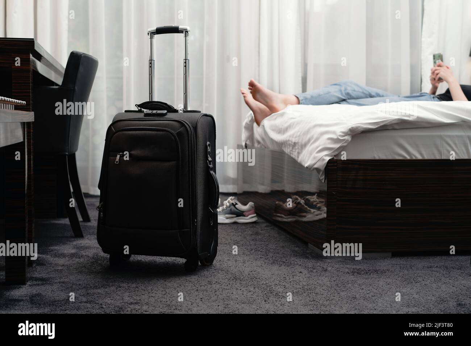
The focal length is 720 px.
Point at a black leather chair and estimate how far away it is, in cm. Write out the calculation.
Position in the image: (65, 128)
Edges: (74, 51), (75, 236)
Apparent span = sqrt((75 - 74)^2 + (236 - 51)^2) = 185 px
Real span: about 89.6 cm
Distance from the camera = focal length * real span / apparent span = 720 * 89.6 / 185 = 348.7 cm
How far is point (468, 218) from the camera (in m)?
3.21
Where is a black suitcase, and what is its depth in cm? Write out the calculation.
Position in the image: (160, 180)
Edges: (157, 255), (166, 27)
Apparent span = sqrt((166 - 157)^2 + (255 - 27)^2) = 228 px
Real span: about 92.4 cm
Distance from the camera = focal length * real span / apparent span = 720 * 92.4 / 228 = 291.8 cm
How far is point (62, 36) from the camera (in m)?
4.75
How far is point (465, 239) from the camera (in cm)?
321.9
